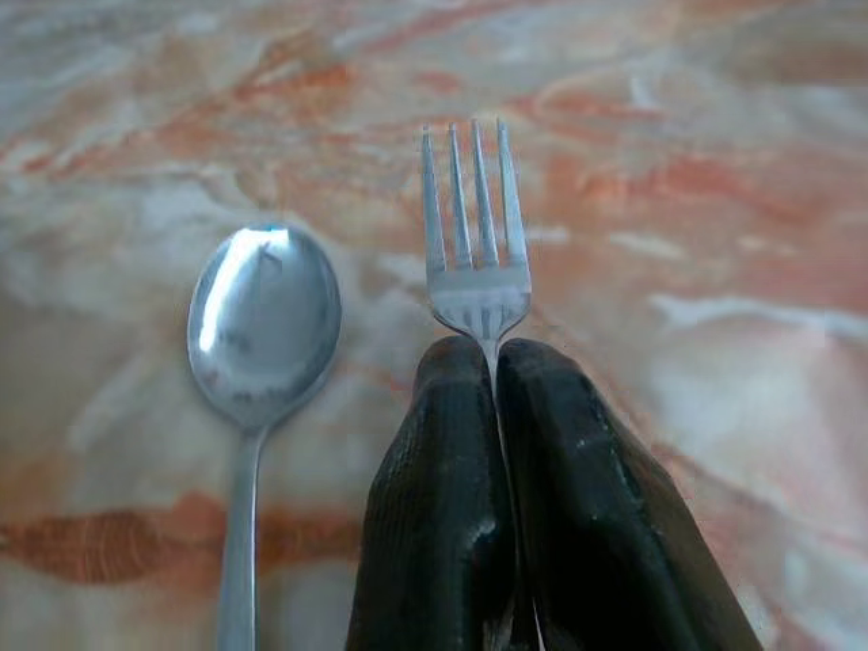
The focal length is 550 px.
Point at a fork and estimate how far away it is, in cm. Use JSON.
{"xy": [480, 299], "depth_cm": 13.0}
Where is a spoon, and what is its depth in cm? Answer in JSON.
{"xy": [263, 324], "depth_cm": 13.5}
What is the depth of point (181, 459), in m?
0.127
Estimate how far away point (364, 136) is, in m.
0.225
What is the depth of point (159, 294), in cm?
16.7
